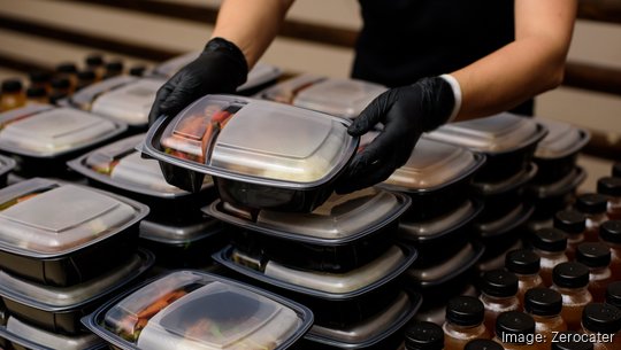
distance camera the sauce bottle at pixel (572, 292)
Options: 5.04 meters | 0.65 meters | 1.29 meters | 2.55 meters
1.29 meters
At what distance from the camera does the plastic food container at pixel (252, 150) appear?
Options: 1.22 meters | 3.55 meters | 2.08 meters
1.22 meters
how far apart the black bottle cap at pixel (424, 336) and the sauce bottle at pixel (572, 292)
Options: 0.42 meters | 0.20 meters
0.20 meters
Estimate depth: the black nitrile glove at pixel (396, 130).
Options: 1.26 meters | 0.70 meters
1.26 meters
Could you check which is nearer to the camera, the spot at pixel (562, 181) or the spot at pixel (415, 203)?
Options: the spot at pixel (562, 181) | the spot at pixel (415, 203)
the spot at pixel (415, 203)
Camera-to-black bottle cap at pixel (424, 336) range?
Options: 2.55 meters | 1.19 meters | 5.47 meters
1.19 meters
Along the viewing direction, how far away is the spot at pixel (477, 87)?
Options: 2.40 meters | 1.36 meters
1.36 meters
